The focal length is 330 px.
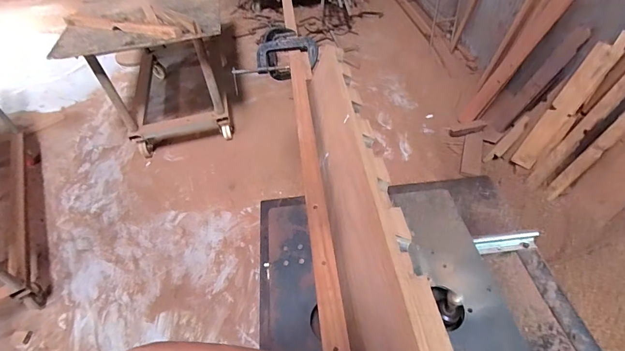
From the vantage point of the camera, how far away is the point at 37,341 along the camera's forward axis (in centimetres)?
129.1

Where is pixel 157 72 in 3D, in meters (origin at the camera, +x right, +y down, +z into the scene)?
(-1.174, -0.784, 2.538)

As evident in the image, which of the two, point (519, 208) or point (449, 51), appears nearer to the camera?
point (519, 208)

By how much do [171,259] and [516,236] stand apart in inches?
55.22

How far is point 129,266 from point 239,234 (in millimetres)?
503

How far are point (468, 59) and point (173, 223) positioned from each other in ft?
7.309

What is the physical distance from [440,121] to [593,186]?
0.827 metres

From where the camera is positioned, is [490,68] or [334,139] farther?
[490,68]

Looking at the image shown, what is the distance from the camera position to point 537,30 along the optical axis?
5.648 ft

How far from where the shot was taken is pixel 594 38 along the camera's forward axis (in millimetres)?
1512

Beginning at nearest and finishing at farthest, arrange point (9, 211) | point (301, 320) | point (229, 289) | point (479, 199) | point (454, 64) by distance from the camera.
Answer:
point (301, 320) < point (479, 199) < point (229, 289) < point (9, 211) < point (454, 64)

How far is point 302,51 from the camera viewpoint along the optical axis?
1.048 meters

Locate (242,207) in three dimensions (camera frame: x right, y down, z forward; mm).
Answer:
(-367, 168, 1742)

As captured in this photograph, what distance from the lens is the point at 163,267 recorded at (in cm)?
152.5

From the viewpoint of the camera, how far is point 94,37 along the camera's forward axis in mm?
1485

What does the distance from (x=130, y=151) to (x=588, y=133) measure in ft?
7.873

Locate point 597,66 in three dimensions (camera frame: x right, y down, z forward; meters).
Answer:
(1.194, -0.455, 1.398)

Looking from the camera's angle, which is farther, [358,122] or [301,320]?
[358,122]

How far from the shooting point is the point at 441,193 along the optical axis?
723mm

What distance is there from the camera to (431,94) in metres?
2.248

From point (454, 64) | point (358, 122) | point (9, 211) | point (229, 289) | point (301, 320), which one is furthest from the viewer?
point (454, 64)

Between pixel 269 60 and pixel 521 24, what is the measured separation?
1459 millimetres

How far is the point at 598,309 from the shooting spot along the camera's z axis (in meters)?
1.267
